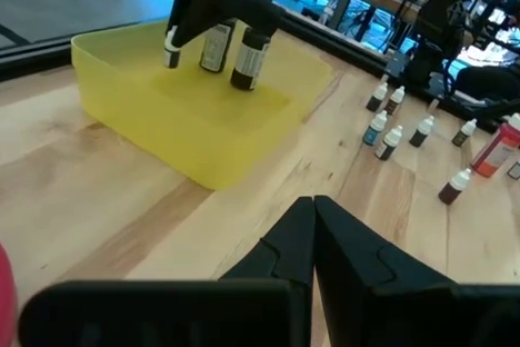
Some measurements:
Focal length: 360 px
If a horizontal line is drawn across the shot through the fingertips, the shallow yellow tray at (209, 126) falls above it.
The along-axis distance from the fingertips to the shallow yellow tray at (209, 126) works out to 18 cm.
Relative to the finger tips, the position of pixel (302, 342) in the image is lower.
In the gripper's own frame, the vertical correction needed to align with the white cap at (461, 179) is 12 cm down.
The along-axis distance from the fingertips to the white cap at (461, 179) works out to 29 cm.
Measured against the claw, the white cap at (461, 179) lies right.
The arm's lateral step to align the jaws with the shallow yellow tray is 7 cm left.
